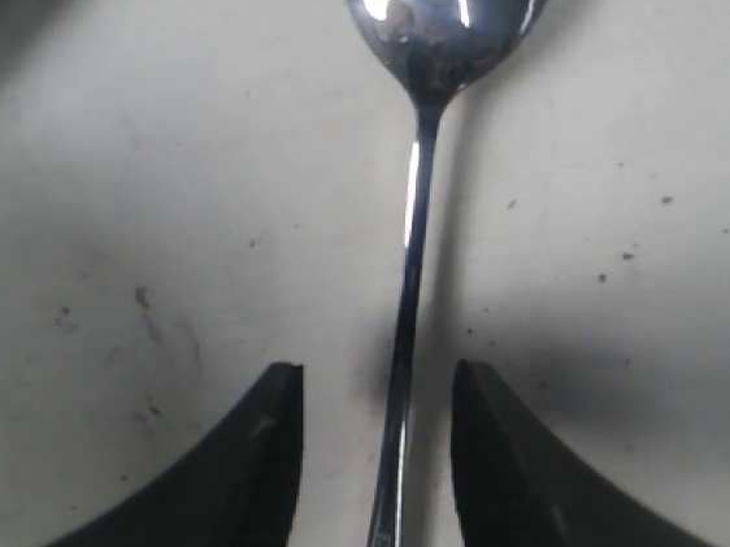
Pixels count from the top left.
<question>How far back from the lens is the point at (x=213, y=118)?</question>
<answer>Around 127 mm</answer>
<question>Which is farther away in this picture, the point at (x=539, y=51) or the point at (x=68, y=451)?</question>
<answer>The point at (x=68, y=451)</answer>
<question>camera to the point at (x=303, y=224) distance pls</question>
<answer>Around 131 mm</answer>
